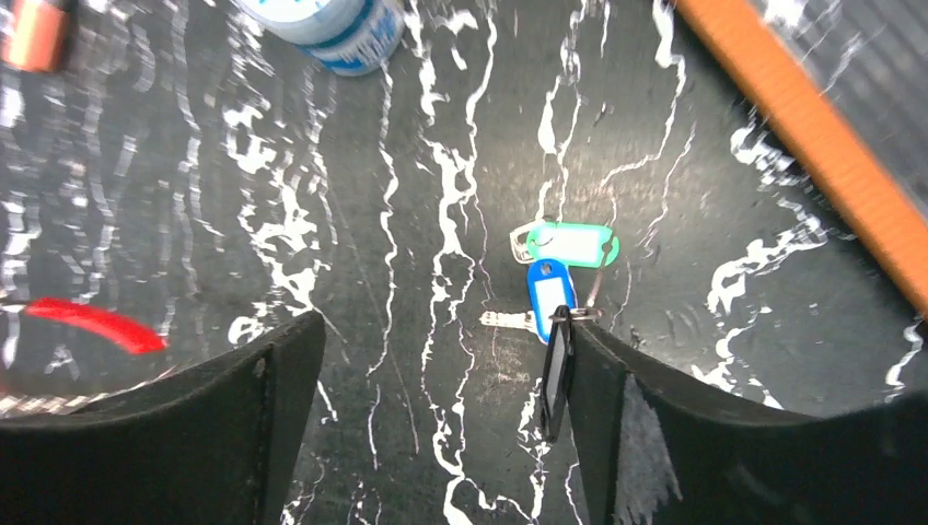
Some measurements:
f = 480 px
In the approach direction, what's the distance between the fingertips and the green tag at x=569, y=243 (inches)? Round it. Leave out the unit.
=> 4
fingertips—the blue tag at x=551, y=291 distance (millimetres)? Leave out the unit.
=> 121
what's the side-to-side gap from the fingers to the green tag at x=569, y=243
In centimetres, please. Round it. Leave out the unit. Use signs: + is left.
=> -7
